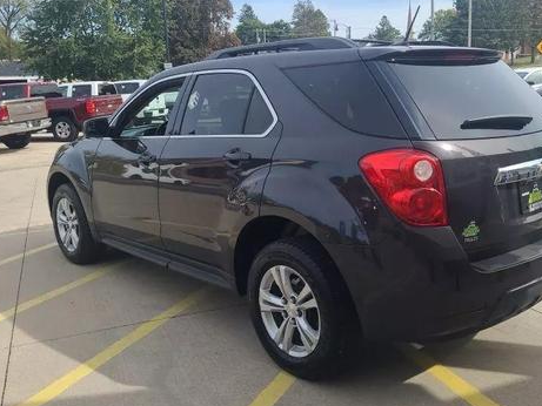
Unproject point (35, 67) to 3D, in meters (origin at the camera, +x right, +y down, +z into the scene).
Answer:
(-13.97, -8.09, 37.10)

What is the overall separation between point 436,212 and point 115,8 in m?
38.3

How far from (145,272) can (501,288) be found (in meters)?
3.50

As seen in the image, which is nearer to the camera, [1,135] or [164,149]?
[164,149]

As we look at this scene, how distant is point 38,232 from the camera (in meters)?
7.47

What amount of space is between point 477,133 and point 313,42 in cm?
133

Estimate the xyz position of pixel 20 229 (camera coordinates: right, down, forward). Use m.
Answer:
(-3.07, 0.32, 7.73)

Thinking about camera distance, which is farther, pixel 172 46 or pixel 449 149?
pixel 172 46

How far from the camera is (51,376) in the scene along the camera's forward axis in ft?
12.3

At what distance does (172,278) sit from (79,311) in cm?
89

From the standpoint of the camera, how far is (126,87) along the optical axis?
22022mm

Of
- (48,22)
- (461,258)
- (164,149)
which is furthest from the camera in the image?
(48,22)

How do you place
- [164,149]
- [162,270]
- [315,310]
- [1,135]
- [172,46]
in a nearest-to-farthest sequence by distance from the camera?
[315,310] < [164,149] < [162,270] < [1,135] < [172,46]

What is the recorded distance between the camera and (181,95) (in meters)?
4.40

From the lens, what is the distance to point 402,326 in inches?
115

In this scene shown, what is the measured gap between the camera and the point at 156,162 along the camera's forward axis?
4408mm

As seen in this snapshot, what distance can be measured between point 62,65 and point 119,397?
3619 cm

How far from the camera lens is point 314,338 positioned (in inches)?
130

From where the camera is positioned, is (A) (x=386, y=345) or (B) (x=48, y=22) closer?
(A) (x=386, y=345)

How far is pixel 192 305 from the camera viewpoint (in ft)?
15.5

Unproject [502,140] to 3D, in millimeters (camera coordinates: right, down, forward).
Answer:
(1192, -323, 3096)

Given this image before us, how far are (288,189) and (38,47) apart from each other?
37.3 m

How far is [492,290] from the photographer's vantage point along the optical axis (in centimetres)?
290
